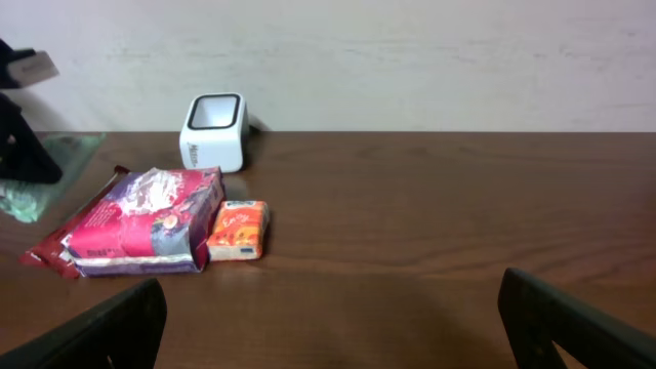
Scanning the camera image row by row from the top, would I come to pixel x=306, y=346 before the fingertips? No.
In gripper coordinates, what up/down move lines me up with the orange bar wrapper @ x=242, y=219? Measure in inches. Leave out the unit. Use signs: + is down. 4.2
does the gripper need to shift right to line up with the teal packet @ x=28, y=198 No.
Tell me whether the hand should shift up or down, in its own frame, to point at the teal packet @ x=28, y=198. down
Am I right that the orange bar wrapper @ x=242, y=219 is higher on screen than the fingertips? Yes.
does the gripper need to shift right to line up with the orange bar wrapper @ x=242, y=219 No.
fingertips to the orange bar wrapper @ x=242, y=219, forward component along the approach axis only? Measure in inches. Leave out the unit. 8.8
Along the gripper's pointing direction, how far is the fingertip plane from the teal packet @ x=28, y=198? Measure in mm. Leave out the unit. 224
